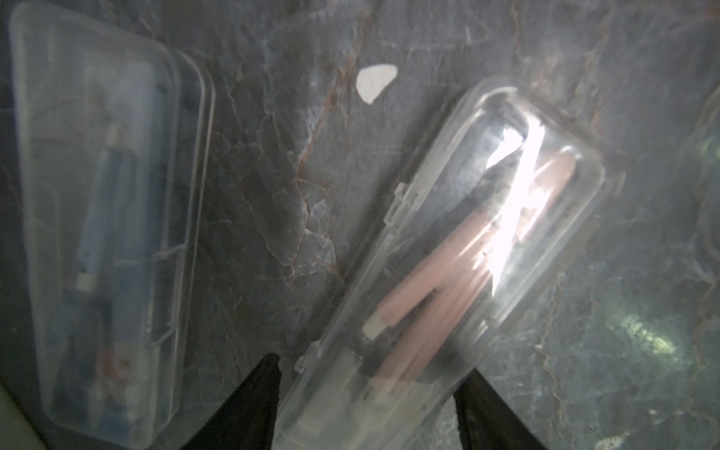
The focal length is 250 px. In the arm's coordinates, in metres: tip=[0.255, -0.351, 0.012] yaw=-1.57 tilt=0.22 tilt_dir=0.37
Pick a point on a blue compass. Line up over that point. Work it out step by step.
Blue compass: pixel (109, 233)
Spot straight below the gripper: (366, 362)
Error right in the picture ≈ -0.090 m
Error up in the picture ≈ 0.047 m
Picture right, in the arm's axes = (cos(yaw), sin(yaw)) = (cos(-1.57), sin(-1.57)) = (0.001, -1.000)
Picture up, in the arm's axes = (-sin(yaw), cos(yaw)) = (1.000, 0.001)
Move = error right × picture right + error up × picture up = -0.090 × (0.001, -1.000) + 0.047 × (1.000, 0.001) = (0.047, 0.090) m
New position = tip + move = (0.255, -0.351) + (0.047, 0.090) = (0.302, -0.261) m
Length of the move = √(0.047² + 0.090²) = 0.102 m
Lined up before moving (within 0.02 m)? 0.102 ≥ 0.02, so no
